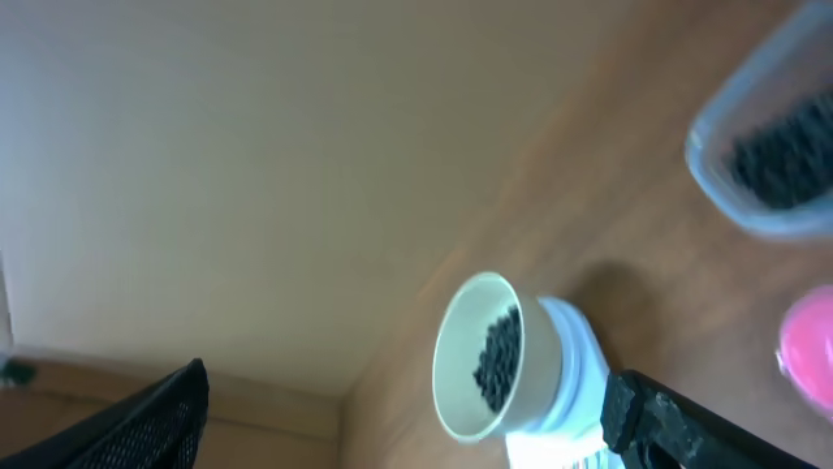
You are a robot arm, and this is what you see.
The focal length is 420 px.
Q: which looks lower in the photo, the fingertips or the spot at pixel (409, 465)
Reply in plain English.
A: In the photo, the spot at pixel (409, 465) appears lower than the fingertips.
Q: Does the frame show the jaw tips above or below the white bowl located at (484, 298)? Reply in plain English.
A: In the frame, the jaw tips are below the white bowl located at (484, 298).
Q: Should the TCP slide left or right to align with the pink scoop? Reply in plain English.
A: The answer is right.
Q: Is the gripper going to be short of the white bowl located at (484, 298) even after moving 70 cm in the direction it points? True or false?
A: False.
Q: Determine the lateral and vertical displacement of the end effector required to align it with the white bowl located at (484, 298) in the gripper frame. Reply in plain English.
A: Shift 8.2 cm to the right and 20.1 cm down.
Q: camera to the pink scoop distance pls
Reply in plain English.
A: The depth is 23.6 cm.
